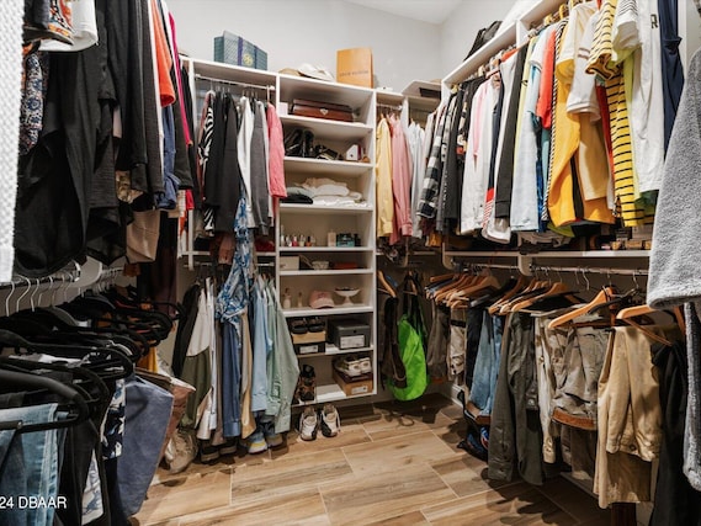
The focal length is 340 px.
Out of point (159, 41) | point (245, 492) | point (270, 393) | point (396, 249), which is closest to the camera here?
point (159, 41)

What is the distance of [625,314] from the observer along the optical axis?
105 centimetres

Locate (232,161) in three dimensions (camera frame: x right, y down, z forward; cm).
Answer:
(-61, -53, 182)

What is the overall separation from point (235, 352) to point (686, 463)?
5.91 feet

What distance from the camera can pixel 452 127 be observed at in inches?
72.0

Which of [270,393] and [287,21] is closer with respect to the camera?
[270,393]

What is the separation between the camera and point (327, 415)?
2199 mm

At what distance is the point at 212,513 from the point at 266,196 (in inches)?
58.8

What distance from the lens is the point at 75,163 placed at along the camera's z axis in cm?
71

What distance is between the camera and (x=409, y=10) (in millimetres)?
2703

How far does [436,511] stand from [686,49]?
1.86 meters

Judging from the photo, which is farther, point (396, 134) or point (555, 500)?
point (396, 134)

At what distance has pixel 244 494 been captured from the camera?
5.31 ft

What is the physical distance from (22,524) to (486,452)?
1.91 meters

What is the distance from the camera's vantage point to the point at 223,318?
6.18ft

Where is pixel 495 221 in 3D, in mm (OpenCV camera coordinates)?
(625, -179, 1449)

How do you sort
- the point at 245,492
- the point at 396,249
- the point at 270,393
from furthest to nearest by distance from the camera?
the point at 396,249, the point at 270,393, the point at 245,492

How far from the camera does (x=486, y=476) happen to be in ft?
5.55

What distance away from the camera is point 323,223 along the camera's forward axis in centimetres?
253

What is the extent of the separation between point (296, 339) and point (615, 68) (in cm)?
194

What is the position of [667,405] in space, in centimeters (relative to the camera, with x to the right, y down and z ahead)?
(89, 40, 93)

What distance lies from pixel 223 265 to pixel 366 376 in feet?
3.78

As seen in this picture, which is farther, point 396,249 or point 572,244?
point 396,249
